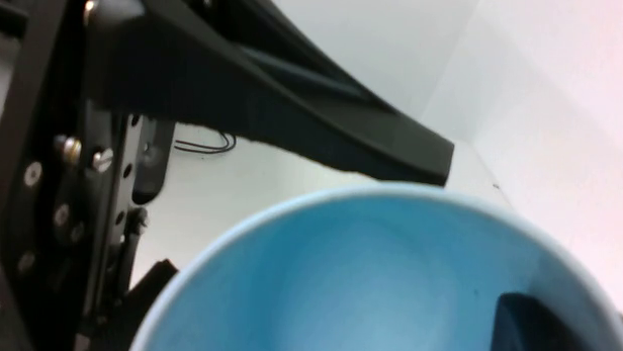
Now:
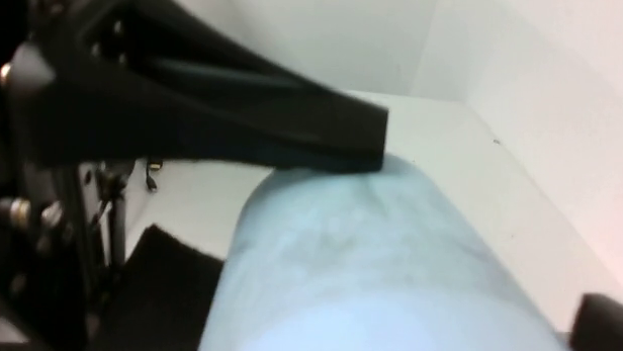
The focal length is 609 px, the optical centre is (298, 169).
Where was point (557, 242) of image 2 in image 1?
hidden
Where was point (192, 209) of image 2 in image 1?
[190, 205]
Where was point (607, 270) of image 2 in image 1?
hidden
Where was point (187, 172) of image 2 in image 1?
[190, 167]
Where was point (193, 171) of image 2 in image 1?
[196, 167]
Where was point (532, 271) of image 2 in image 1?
hidden
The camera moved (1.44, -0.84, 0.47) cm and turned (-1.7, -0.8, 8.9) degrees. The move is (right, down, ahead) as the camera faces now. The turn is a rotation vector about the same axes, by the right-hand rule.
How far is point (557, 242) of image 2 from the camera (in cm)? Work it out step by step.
In image 1: hidden, so can't triangulate
Depth ≈ 80.7 cm
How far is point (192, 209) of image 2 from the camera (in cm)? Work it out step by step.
In image 1: (190, 205)
Lens distortion: small
With the camera's turn undone = (190, 205) rotated by (1.7, 0.8, -8.9) degrees = (204, 202)
Disparity in x = 204 − 192 = 12 px
Pixels from centre = 204 − 298 = -94 px
Depth = (focal length × move right − pixels from centre × move ahead) / disparity = (609 × 1.44 − (-94) × 0.47) / 12 = (876.96 − (-44.18)) / 12 = 921.14 / 12 = 76.8 cm
